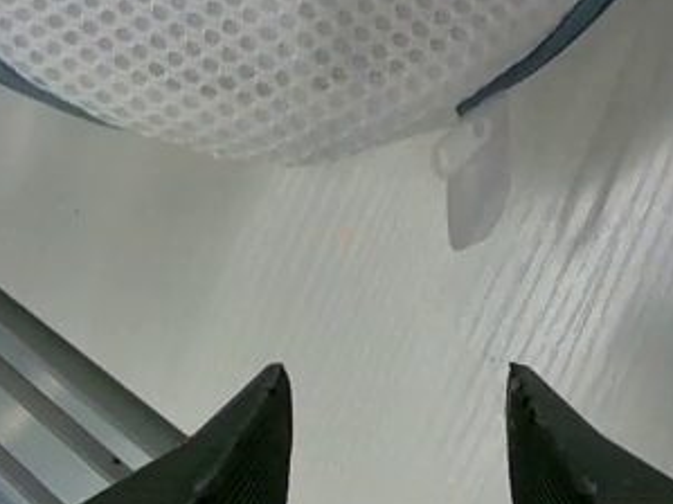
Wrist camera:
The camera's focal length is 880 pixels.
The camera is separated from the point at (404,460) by 234 millimeters.
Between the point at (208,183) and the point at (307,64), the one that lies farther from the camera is the point at (208,183).
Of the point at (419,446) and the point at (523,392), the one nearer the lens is the point at (523,392).
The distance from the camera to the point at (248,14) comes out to 170 millimeters.
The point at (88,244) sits 306 millimeters from the camera.
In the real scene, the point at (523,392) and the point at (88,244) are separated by 209 millimeters, point to point.
